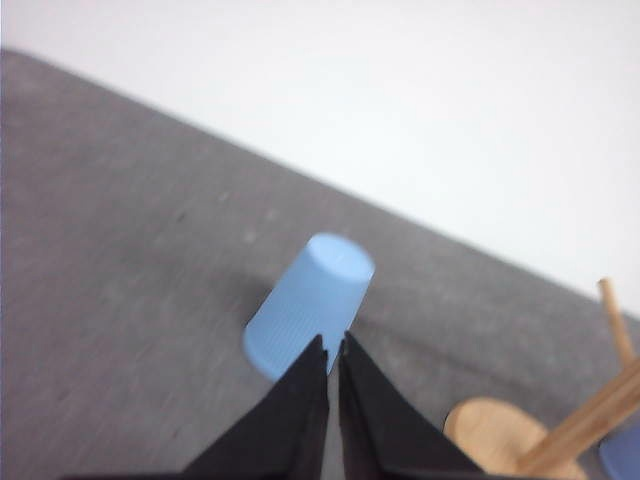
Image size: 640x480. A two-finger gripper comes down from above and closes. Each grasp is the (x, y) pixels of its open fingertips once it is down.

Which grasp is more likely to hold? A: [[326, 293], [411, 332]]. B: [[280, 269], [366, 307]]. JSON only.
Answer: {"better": "B", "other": "finger_hits_object"}

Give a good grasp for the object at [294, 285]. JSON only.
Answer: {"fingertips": [[277, 261], [369, 314]]}

